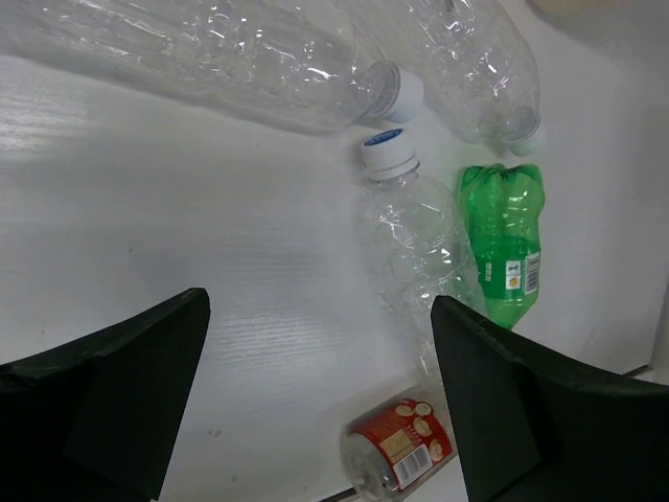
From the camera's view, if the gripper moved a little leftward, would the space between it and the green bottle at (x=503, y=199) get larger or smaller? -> Larger
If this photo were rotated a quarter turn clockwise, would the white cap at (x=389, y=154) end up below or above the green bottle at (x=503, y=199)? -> Above
